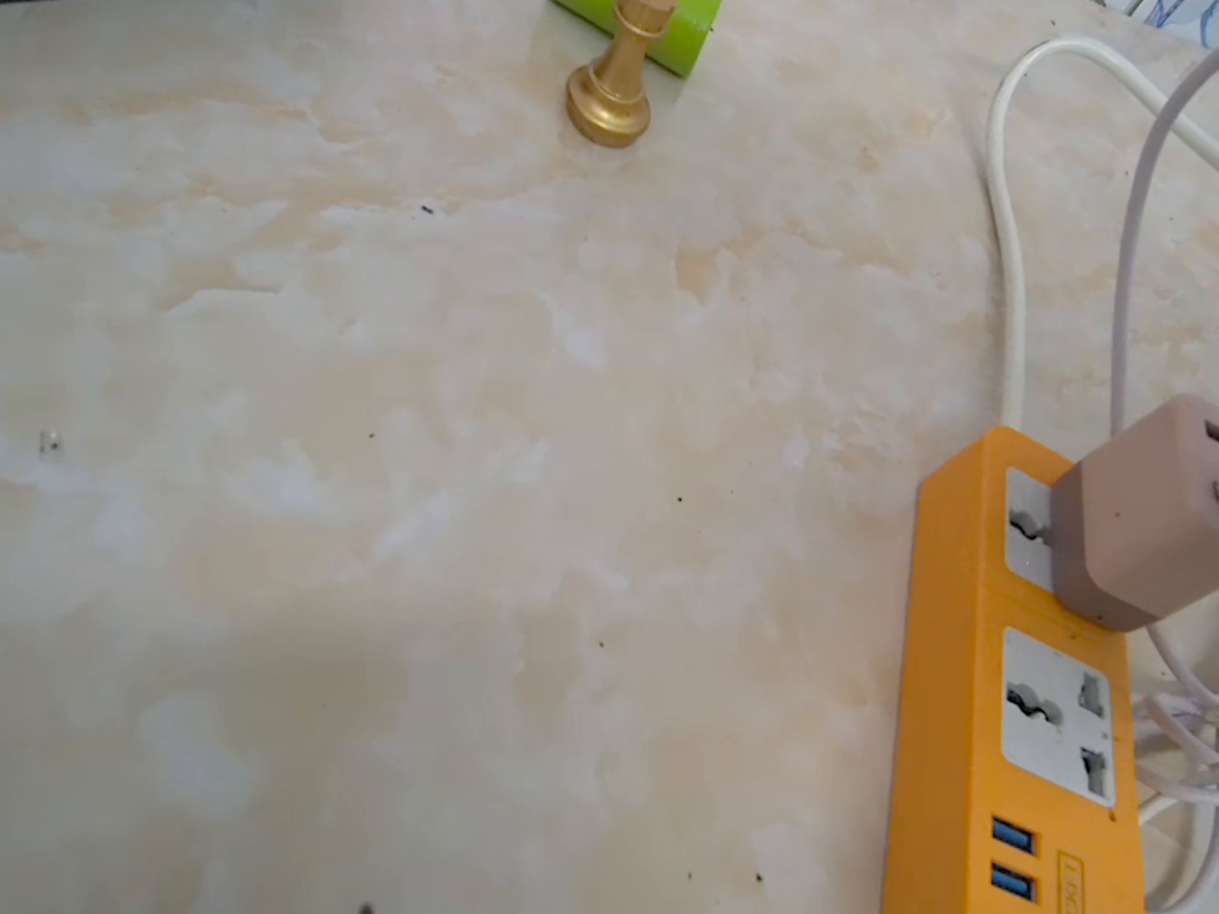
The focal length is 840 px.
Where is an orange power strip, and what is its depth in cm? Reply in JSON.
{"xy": [1012, 851], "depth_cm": 18.0}
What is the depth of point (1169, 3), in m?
0.56
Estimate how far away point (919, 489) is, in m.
0.27
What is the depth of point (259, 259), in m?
0.21
